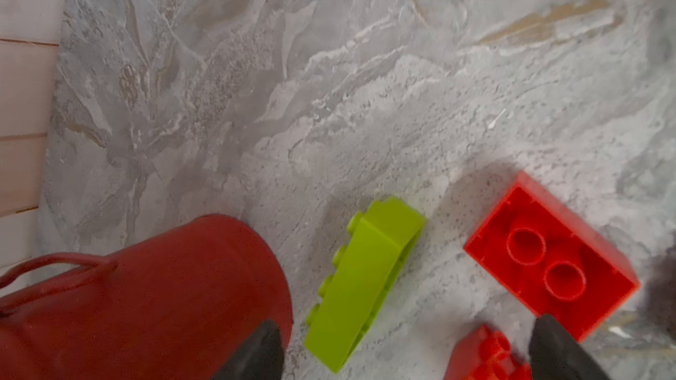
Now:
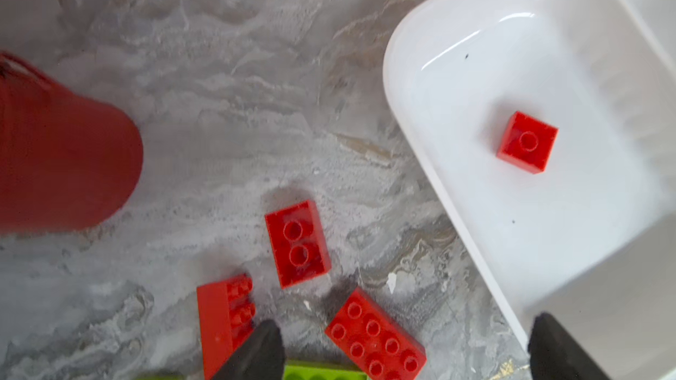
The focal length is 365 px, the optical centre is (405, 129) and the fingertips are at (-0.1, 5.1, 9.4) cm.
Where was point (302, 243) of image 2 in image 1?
[559, 257]
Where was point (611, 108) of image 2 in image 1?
out of view
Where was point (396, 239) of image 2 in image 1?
out of view
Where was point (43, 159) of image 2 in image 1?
[131, 374]
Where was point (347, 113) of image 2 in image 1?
out of view
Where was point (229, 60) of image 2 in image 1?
[271, 61]
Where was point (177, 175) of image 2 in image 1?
[320, 250]
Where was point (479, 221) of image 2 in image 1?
out of view
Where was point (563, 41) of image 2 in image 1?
out of view
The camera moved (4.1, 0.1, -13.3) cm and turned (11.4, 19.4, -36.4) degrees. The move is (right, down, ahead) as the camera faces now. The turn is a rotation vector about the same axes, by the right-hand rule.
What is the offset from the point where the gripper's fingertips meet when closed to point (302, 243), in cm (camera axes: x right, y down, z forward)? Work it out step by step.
Same point in image 1: (559, 257)
Lens distortion: small
With the camera's turn undone = (559, 257) rotated by (-11.4, -19.4, 36.4) degrees = (310, 369)
Shift in y = 369 - 243 = 126 px
Pixels from centre = 369 - 129 = 240 px
Depth = (focal length * move down - pixels from centre * move ahead) / shift = (365 * 0.1 - 240 * (-13.3)) / 126 = (36.5 - (-3192)) / 126 = 3228.5 / 126 = 25.6 cm
Right of the camera ≈ -7.2 cm
Down from the camera ≈ 7.4 cm
Offset = (right, down, depth) - fingertips = (-7.2, 7.4, 25.6) - (-0.1, 5.1, 9.4) = (-7.1, 2.3, 16.2) cm
If I closed now, would that point be between the fingertips? no
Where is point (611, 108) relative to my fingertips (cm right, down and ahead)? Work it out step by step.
Same point in image 1: out of view, so can't triangulate
Depth ≈ 28.0 cm
Right of the camera = (x - centre x) * depth / focal length = (611 - 405) * 28.0 / 365 = 15.8 cm
Down from the camera = (y - centre y) * depth / focal length = (108 - 129) * 28.0 / 365 = -1.6 cm
Offset = (right, down, depth) - fingertips = (15.8, -1.6, 28.0) - (-0.1, 5.1, 9.4) = (15.9, -6.7, 18.6) cm
If I closed now, would that point be between the fingertips? no
